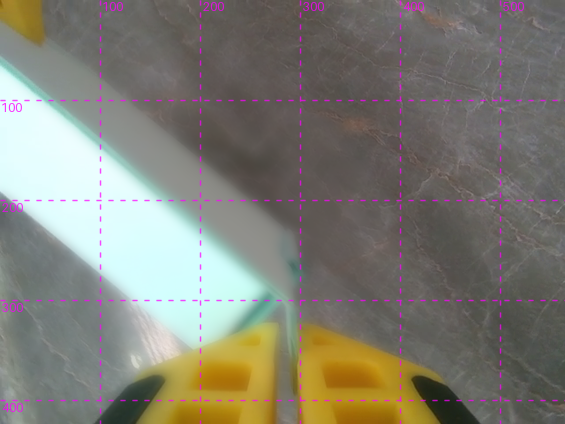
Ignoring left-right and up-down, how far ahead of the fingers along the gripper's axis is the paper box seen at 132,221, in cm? 2.2 cm or so.
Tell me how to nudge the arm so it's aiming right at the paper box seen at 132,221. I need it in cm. Just 4.6 cm left and 2.5 cm up.
